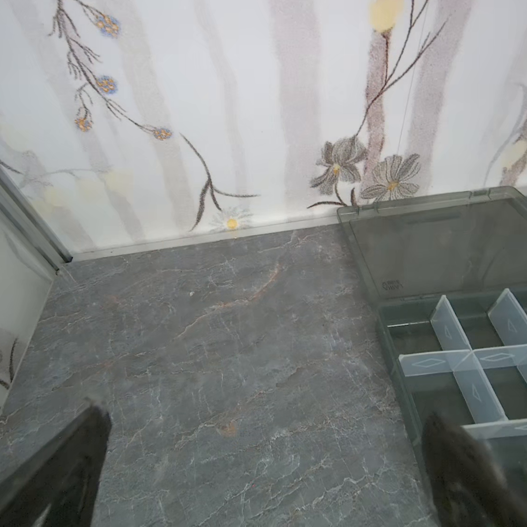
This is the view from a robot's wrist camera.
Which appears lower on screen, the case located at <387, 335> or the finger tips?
the finger tips
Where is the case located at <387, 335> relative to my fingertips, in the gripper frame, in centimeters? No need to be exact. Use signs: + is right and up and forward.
(14, -16, 20)
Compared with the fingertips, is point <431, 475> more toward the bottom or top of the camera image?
bottom
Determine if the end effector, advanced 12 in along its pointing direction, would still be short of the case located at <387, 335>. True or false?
false
